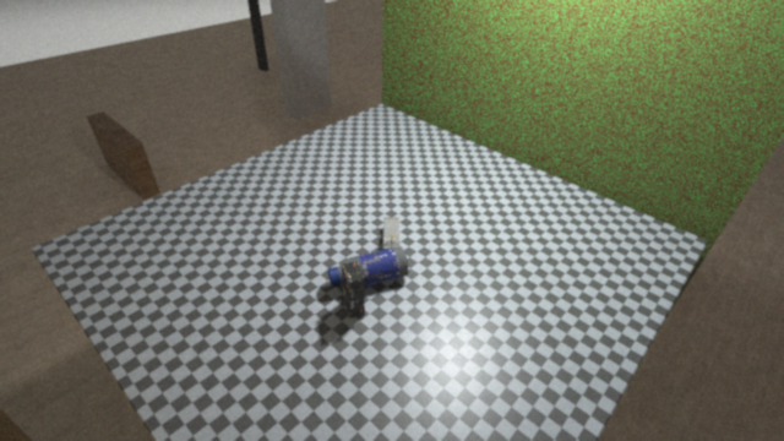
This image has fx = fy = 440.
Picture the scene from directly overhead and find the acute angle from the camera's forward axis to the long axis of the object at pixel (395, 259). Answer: 69 deg
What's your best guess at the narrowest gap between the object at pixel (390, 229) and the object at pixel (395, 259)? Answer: 0.6 cm
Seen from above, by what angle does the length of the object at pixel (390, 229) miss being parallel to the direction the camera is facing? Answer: 1 deg
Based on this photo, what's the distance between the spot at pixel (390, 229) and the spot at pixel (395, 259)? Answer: 9.6 cm
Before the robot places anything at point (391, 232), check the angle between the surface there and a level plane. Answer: 0 deg
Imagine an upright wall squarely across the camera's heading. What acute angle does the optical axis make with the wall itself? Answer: 52 deg
